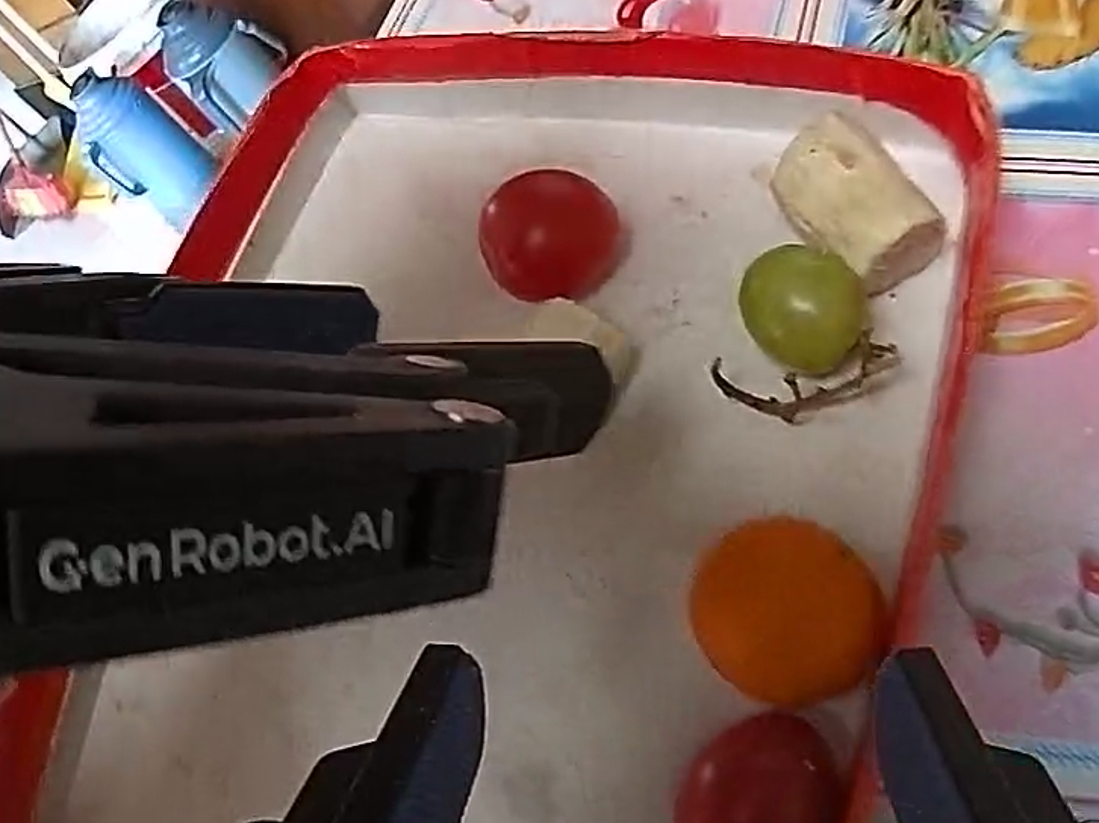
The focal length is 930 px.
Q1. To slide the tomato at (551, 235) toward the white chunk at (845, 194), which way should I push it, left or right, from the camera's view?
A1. Right.

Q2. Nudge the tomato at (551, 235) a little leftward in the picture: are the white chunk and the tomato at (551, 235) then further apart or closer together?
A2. Further apart.

